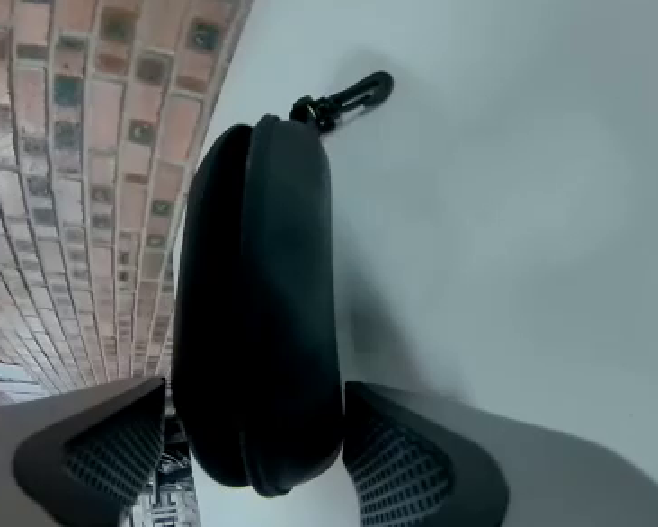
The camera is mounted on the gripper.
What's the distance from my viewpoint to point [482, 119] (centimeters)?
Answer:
around 9.1 centimeters
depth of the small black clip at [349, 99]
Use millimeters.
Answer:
around 128 millimeters
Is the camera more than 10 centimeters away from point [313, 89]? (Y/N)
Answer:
Y
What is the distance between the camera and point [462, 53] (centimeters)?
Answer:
around 9.3 centimeters
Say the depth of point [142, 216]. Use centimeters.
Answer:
around 46.0 centimeters
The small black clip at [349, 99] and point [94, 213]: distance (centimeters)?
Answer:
around 53.8 centimeters
